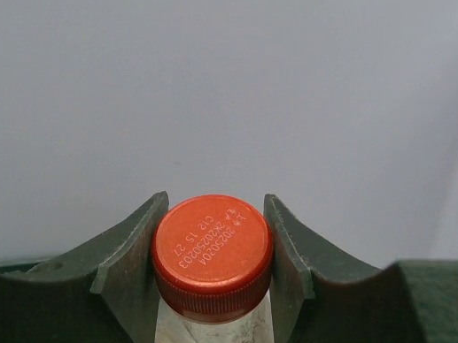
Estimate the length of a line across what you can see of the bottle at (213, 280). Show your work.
Real size ≈ 3.4 cm
Opposite edges: (156, 282), (270, 279)
Apparent size = sqrt((270 - 156)^2 + (282 - 279)^2) = 114 px
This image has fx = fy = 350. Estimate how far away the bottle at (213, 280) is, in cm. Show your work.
Distance from the camera = focal length * real size / apparent size = 350 * 3.4 / 114 = 10.4 cm
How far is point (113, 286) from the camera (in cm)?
7.7
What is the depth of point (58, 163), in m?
0.48
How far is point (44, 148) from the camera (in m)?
0.47
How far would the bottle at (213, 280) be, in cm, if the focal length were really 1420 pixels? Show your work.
Distance from the camera = focal length * real size / apparent size = 1420 * 3.4 / 114 = 42.4 cm
